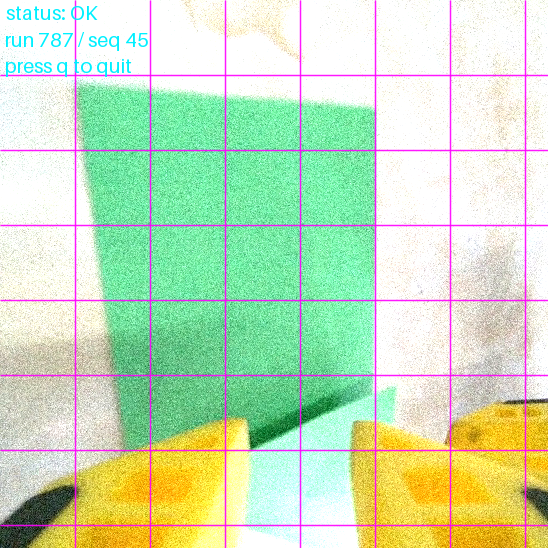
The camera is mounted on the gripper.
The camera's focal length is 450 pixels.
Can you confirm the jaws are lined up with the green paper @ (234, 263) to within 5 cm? yes
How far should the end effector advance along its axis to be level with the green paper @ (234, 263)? The remaining forward travel before the fingers are even with the green paper @ (234, 263) is 4.7 cm.
